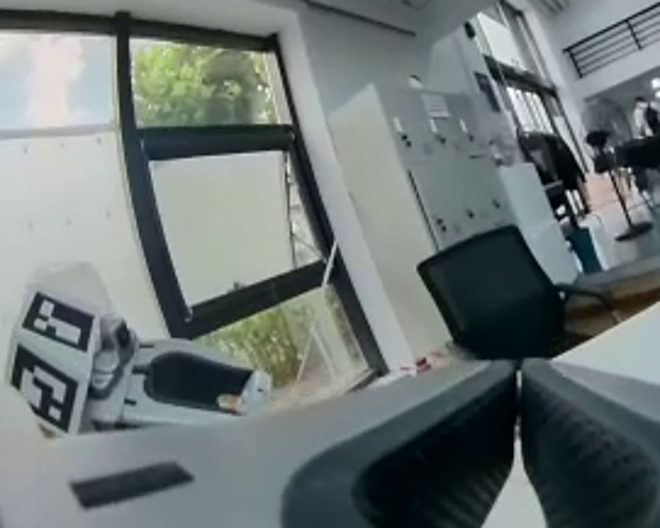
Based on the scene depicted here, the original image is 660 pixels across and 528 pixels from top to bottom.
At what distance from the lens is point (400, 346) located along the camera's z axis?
2098mm

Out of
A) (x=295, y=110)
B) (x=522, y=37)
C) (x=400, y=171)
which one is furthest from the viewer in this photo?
(x=522, y=37)

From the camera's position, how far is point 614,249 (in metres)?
2.578

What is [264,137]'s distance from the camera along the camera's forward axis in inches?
85.57

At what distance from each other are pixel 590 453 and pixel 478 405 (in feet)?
0.098

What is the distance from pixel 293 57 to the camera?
2162 mm

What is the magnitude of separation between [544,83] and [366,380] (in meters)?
3.983

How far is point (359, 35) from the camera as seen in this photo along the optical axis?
2.334 m

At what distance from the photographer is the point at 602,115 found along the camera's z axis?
2633 mm

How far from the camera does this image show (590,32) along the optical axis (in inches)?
124.85

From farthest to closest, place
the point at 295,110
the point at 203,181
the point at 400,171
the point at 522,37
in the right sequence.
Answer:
1. the point at 522,37
2. the point at 295,110
3. the point at 203,181
4. the point at 400,171

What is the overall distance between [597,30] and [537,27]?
2.726 ft

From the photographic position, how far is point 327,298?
2.360 meters

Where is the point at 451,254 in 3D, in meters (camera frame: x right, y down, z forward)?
(0.488, -0.030, 1.490)

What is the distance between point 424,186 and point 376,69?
1.168 metres

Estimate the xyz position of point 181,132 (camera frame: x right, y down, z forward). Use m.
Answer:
(-0.776, -0.606, 1.913)

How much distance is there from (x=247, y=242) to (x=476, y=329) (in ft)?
4.262

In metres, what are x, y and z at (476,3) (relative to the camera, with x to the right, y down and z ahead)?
(0.926, -1.966, 2.196)

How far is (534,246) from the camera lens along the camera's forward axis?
2.137 metres

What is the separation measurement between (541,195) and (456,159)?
0.972 meters

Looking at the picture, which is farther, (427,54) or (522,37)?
(522,37)

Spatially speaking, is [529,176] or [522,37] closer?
[529,176]
